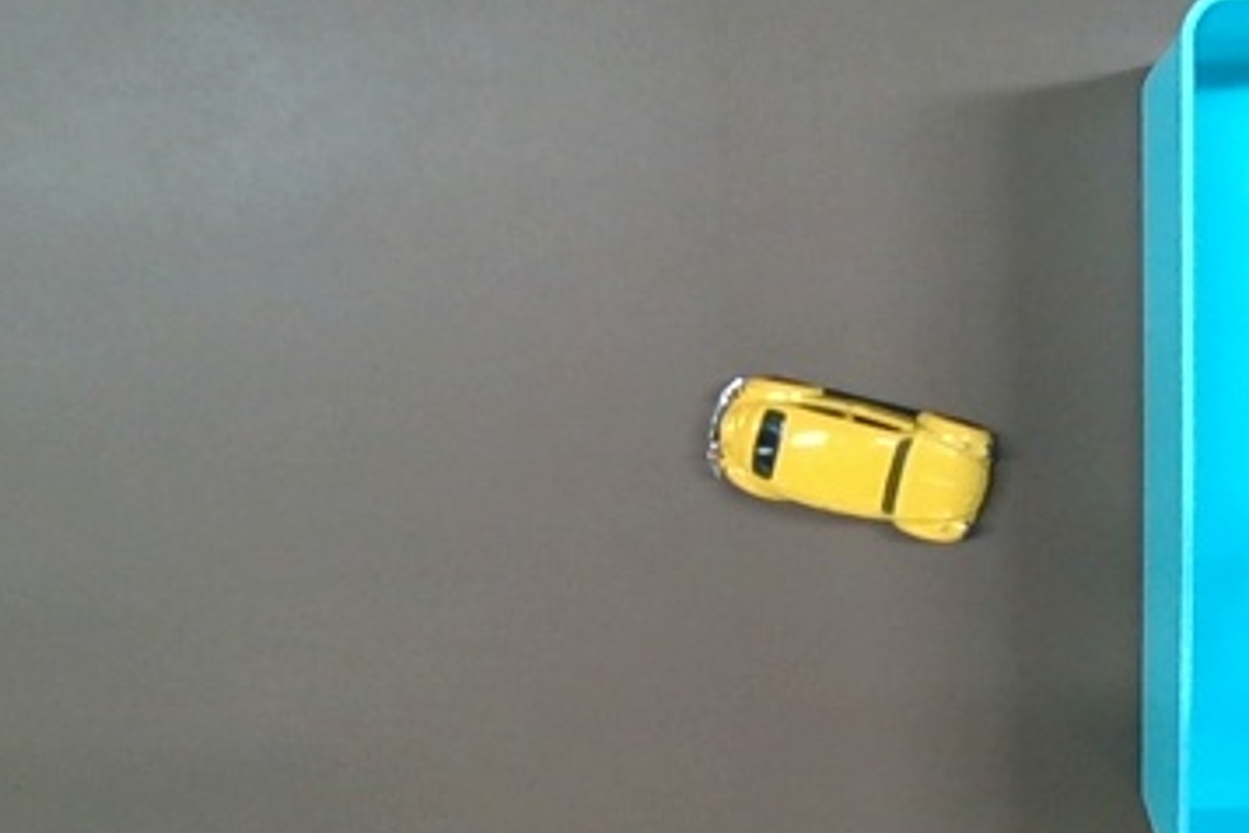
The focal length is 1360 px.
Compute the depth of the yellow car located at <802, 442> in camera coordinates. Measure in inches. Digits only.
20.0

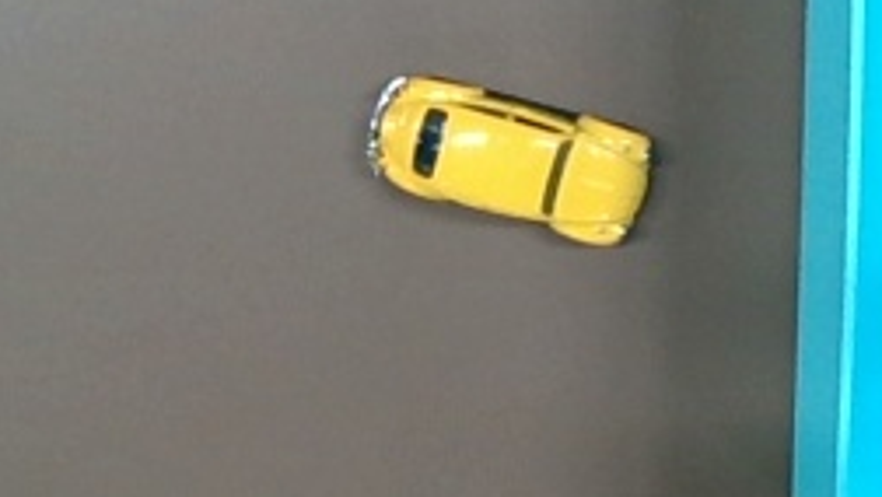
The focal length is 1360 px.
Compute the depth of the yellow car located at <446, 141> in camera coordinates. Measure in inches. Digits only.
20.1

